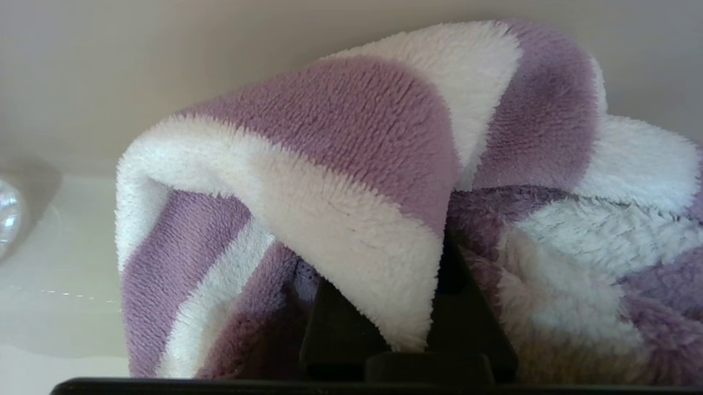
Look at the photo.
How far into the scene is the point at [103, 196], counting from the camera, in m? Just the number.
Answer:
0.210
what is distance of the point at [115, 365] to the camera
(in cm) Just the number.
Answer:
18.0
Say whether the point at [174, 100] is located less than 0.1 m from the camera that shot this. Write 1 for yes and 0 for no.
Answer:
0
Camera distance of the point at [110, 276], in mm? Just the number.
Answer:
197
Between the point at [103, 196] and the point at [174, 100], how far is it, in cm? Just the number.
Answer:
9.0
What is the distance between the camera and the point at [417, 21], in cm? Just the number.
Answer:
13.1
